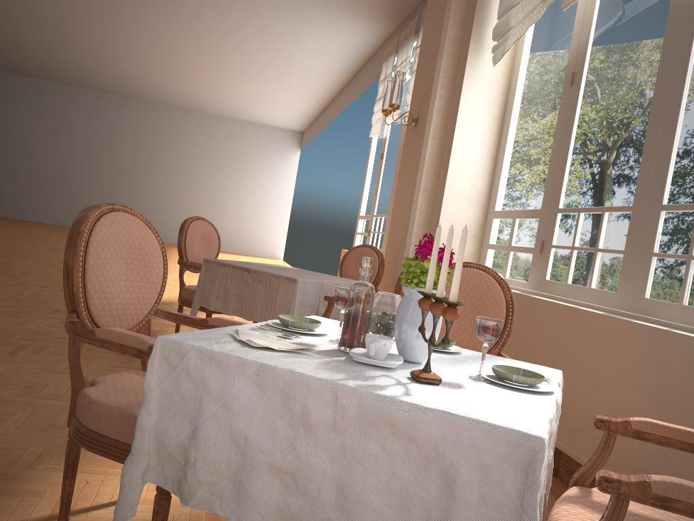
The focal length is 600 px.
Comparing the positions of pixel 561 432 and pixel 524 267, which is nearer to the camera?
pixel 561 432

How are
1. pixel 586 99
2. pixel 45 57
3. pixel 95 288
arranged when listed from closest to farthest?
pixel 95 288
pixel 586 99
pixel 45 57

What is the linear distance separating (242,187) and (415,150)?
14.3m

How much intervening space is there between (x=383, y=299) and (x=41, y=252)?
29.3 feet

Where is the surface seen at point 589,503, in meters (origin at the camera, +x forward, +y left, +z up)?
(1.38, -0.56, -0.54)

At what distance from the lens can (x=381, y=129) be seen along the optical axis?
7.80m

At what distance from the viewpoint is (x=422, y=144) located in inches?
176

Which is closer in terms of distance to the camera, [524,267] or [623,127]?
[623,127]

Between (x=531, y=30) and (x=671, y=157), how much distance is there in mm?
1917

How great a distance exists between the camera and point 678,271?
8.15 feet

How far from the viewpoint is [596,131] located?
10.5 ft

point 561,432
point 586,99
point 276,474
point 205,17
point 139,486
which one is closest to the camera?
point 276,474

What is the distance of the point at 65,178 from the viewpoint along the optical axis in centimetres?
1729

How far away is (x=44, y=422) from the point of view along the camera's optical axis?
2449 mm

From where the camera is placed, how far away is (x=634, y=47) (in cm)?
300

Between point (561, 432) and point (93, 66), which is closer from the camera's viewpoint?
point (561, 432)

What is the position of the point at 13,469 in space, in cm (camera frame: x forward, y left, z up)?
(201, 111, -67)

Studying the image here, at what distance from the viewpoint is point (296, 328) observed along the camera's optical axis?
1.57 m

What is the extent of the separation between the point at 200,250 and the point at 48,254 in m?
5.77

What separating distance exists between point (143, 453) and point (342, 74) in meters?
10.9

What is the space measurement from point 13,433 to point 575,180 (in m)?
2.97

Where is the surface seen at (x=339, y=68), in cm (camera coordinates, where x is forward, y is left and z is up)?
(1092, 13, 362)

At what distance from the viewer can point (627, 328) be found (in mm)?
2500
